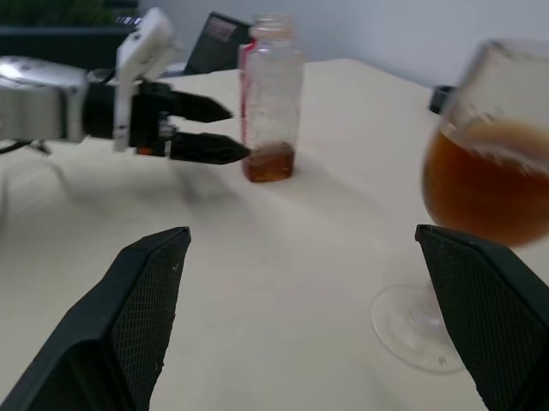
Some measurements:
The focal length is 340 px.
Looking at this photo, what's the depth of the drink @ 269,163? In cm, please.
approx. 37.0 centimeters
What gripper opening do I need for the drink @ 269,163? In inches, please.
approx. 2.2 inches
